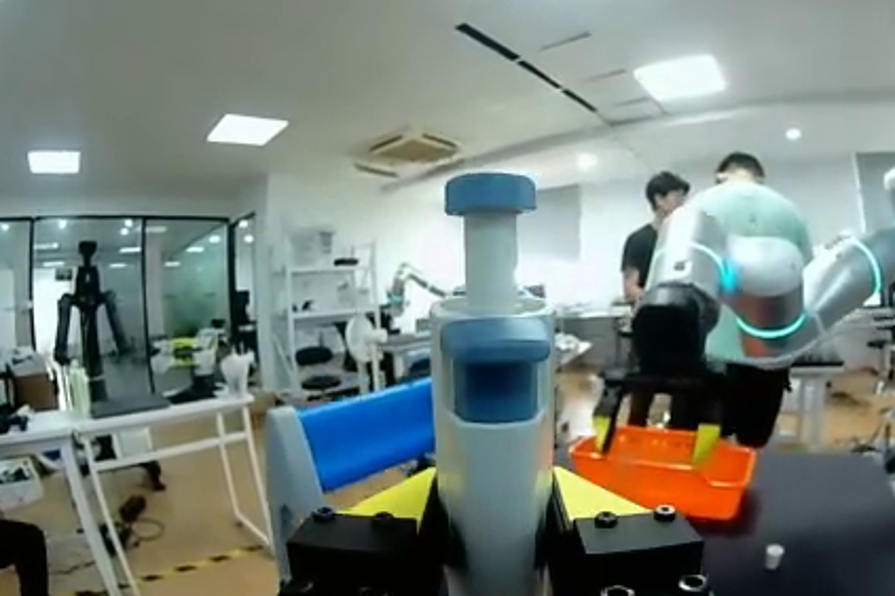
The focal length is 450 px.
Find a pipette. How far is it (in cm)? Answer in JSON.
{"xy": [491, 451], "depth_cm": 8.7}
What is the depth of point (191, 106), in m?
2.570
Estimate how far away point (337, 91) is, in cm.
288.6
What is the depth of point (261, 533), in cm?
171.4
